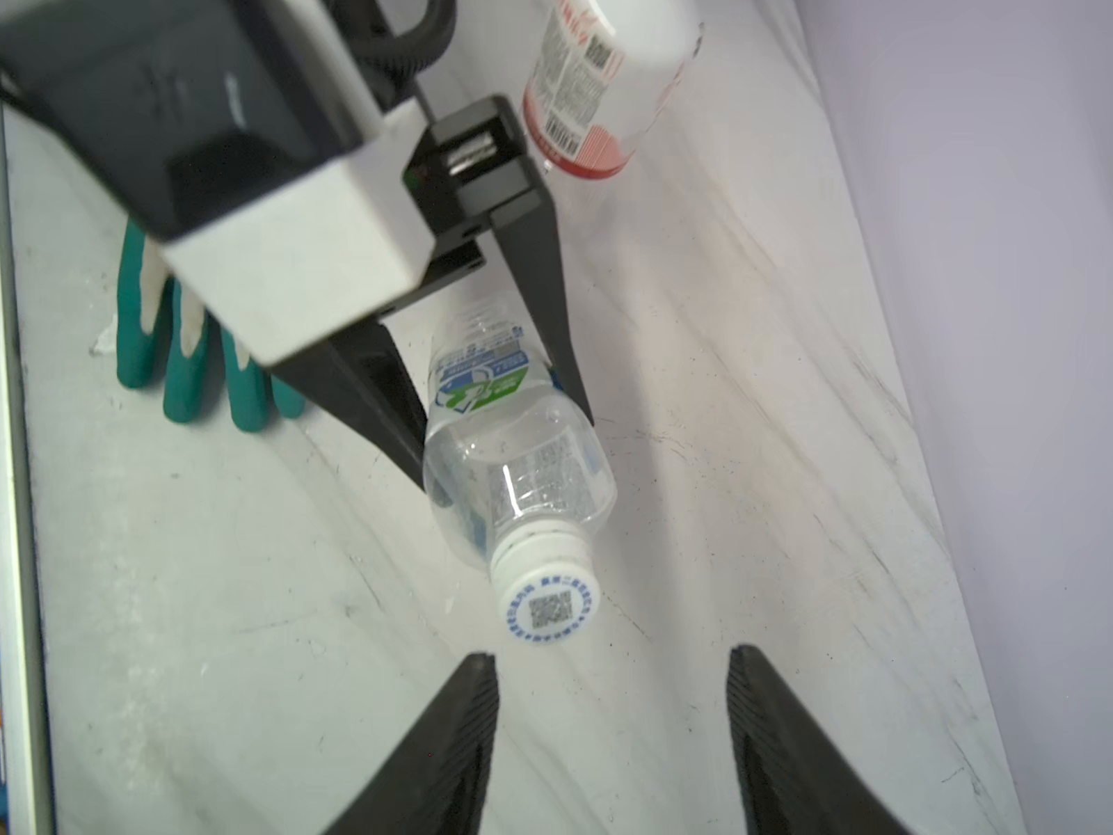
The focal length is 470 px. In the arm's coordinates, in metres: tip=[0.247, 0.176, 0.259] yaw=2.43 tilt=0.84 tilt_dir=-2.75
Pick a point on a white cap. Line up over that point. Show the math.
White cap: pixel (549, 603)
Spot straight below the gripper: (550, 640)
Gap right in the picture ≈ -0.002 m
Gap up in the picture ≈ 0.009 m
Picture right, in the arm's axes = (cos(yaw), sin(yaw)) = (cos(2.43), sin(2.43)) = (-0.757, 0.653)
Picture up, in the arm's axes = (-sin(yaw), cos(yaw)) = (-0.653, -0.757)
Move = gap right × picture right + gap up × picture up = -0.002 × (-0.757, 0.653) + 0.009 × (-0.653, -0.757) = (-0.004, -0.008) m
Goal = tip + move = (0.247, 0.176) + (-0.004, -0.008) = (0.243, 0.168) m
Length of the move = √((-0.004)² + (-0.008)²) = 0.009 m
Lined up already (within 0.02 m)? 0.009 < 0.02, so yes
